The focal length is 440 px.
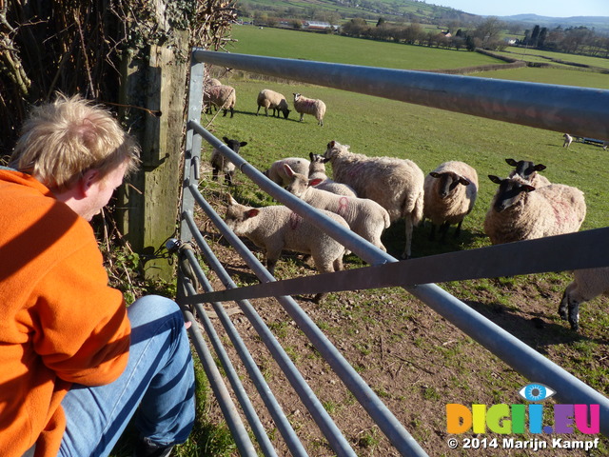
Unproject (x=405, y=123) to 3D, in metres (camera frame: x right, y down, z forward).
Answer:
(5.22, -5.41, 22.72)

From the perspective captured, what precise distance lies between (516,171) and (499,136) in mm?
16570

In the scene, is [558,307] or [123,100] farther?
[558,307]

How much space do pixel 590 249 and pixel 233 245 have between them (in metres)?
1.92

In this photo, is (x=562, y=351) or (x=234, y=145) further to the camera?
(x=234, y=145)

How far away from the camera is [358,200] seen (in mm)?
5723

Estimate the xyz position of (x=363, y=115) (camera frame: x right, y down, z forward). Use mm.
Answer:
(3161, -6090, 23844)

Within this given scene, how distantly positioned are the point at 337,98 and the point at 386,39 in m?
46.4

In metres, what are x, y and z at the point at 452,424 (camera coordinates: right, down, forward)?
(0.87, 1.15, 2.59)

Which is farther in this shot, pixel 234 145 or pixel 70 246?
pixel 234 145

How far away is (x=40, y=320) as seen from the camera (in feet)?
3.82

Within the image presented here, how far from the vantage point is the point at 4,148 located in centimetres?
329

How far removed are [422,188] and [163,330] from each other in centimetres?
587

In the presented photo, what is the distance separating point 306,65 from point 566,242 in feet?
3.62

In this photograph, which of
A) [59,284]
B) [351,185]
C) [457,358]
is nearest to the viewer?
[59,284]

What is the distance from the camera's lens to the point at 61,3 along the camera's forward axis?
118 inches

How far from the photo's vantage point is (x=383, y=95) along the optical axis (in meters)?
1.10

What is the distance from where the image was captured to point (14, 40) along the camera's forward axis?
3014 mm

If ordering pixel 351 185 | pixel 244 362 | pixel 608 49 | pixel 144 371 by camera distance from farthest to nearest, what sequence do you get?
pixel 608 49 → pixel 351 185 → pixel 244 362 → pixel 144 371

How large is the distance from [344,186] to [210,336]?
436 cm

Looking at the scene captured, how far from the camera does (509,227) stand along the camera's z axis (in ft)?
21.0

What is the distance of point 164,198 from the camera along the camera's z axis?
3330 millimetres

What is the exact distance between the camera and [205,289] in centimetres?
281
